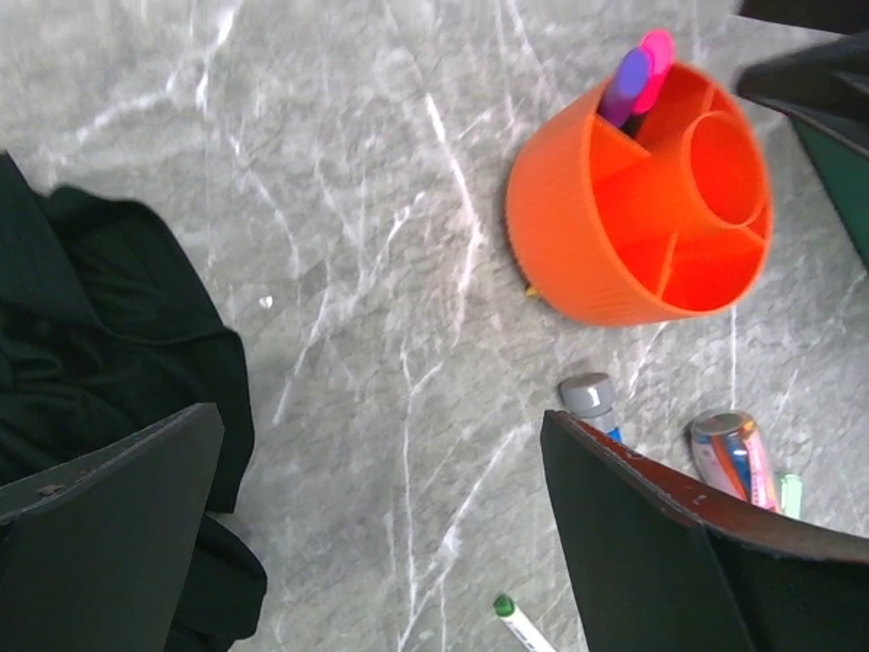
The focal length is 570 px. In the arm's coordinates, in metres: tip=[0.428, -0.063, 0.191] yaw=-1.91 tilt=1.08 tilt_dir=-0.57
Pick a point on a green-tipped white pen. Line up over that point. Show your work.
Green-tipped white pen: pixel (517, 622)
Where the gripper would land: (261, 427)
Error right in the image ≈ 0.161 m
Error up in the image ≈ -0.117 m
Image right, in the arm's axes = (cos(yaw), sin(yaw)) = (cos(-1.91), sin(-1.91)) = (-0.333, -0.943)
Image up, in the arm's axes = (-sin(yaw), cos(yaw)) = (0.943, -0.333)
Move = error right * image right + error up * image up = 0.161 * (-0.333, -0.943) + (-0.117) * (0.943, -0.333) = (-0.164, -0.113) m
New position = tip + move = (0.428, -0.063) + (-0.164, -0.113) = (0.264, -0.176) m
Distance to move = sqrt((-0.164)^2 + (-0.113)^2) = 0.199 m
Lined up already (within 0.02 m)? 0.199 >= 0.02, so no
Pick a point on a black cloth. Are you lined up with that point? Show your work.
Black cloth: pixel (80, 331)
Where the gripper would land: (261, 427)
Error right in the image ≈ -0.087 m
Error up in the image ≈ 0.039 m
Image right, in the arm's axes = (cos(yaw), sin(yaw)) = (cos(-1.91), sin(-1.91)) = (-0.333, -0.943)
Image up, in the arm's axes = (-sin(yaw), cos(yaw)) = (0.943, -0.333)
Move = error right * image right + error up * image up = -0.087 * (-0.333, -0.943) + 0.039 * (0.943, -0.333) = (0.066, 0.069) m
New position = tip + move = (0.428, -0.063) + (0.066, 0.069) = (0.494, 0.006) m
Distance to move = sqrt(0.066^2 + 0.069^2) = 0.095 m
Lined up (within 0.02 m)? 0.095 >= 0.02, so no
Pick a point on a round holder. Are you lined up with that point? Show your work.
Round holder: pixel (647, 229)
Where the gripper would land: (261, 427)
Error right in the image ≈ 0.188 m
Error up in the image ≈ 0.111 m
Image right, in the arm's axes = (cos(yaw), sin(yaw)) = (cos(-1.91), sin(-1.91)) = (-0.333, -0.943)
Image up, in the arm's axes = (-sin(yaw), cos(yaw)) = (0.943, -0.333)
Move = error right * image right + error up * image up = 0.188 * (-0.333, -0.943) + 0.111 * (0.943, -0.333) = (0.042, -0.214) m
New position = tip + move = (0.428, -0.063) + (0.042, -0.214) = (0.470, -0.277) m
Distance to move = sqrt(0.042^2 + (-0.214)^2) = 0.218 m
Lined up (within 0.02 m)? 0.218 >= 0.02, so no
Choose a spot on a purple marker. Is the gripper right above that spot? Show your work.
Purple marker: pixel (631, 79)
Where the gripper would land: (261, 427)
Error right in the image ≈ 0.143 m
Error up in the image ≈ 0.166 m
Image right, in the arm's axes = (cos(yaw), sin(yaw)) = (cos(-1.91), sin(-1.91)) = (-0.333, -0.943)
Image up, in the arm's axes = (-sin(yaw), cos(yaw)) = (0.943, -0.333)
Move = error right * image right + error up * image up = 0.143 * (-0.333, -0.943) + 0.166 * (0.943, -0.333) = (0.109, -0.190) m
New position = tip + move = (0.428, -0.063) + (0.109, -0.190) = (0.537, -0.253) m
Distance to move = sqrt(0.109^2 + (-0.190)^2) = 0.219 m
Lined up (within 0.02 m)? 0.219 >= 0.02, so no
